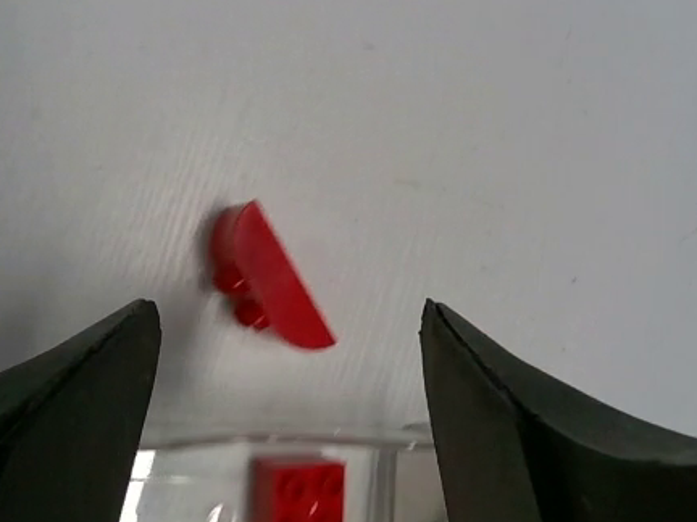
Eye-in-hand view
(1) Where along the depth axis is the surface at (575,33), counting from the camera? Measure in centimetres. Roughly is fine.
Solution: 34 centimetres
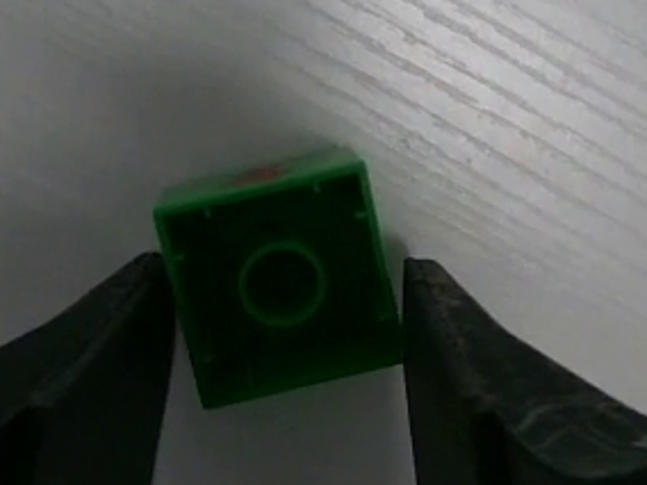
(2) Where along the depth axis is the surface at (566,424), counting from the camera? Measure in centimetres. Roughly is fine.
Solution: 8 centimetres
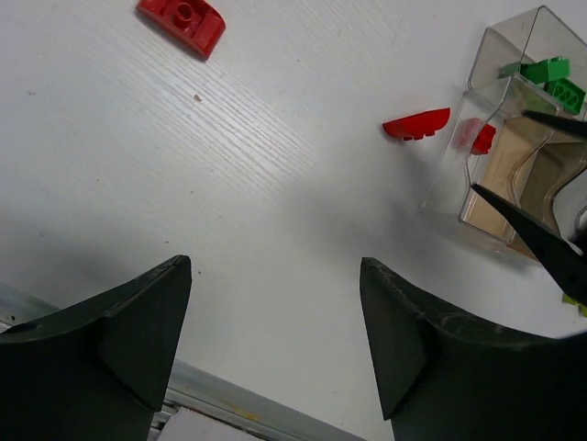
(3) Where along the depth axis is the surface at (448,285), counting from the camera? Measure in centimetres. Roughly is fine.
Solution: 45 centimetres
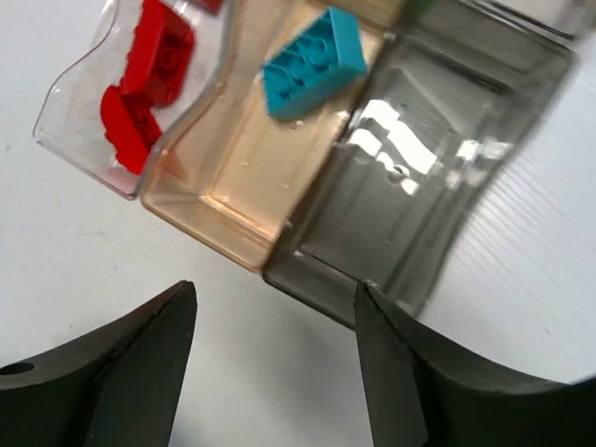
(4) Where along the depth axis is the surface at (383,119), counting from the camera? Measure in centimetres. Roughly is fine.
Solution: 27 centimetres
